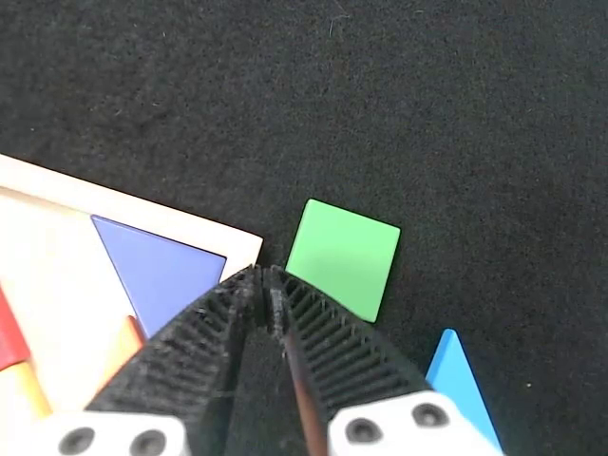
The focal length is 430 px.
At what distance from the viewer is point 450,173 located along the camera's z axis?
0.171 meters

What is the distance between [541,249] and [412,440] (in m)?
0.127

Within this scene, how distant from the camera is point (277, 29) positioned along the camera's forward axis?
172mm

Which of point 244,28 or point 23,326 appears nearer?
point 23,326

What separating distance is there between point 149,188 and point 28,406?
0.263 ft

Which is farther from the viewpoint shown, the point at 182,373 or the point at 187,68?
the point at 187,68

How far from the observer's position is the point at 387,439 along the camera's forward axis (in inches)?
2.87

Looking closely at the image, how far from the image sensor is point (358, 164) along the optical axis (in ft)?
0.550

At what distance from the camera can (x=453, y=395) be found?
0.489ft

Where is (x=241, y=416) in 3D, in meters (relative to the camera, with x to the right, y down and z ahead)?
(-0.020, 0.067, 0.150)

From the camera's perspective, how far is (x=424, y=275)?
16.4 cm

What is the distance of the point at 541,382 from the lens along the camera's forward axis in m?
0.163

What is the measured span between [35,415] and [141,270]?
5.5 centimetres

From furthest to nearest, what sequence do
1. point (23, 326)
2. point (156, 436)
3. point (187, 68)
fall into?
point (187, 68) > point (23, 326) > point (156, 436)

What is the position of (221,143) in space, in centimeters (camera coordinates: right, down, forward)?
(-2.9, -2.9, 16.3)

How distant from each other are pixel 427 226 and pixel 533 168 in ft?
0.170

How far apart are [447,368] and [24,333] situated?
0.475ft

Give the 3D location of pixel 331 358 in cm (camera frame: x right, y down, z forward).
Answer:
(0.7, 3.0, 9.4)

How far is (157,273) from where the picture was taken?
0.486 feet

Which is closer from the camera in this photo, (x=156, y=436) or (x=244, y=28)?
(x=156, y=436)

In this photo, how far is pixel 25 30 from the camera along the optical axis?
161 millimetres

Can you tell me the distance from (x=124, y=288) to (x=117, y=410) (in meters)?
0.075

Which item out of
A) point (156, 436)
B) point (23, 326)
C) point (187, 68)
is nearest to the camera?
point (156, 436)
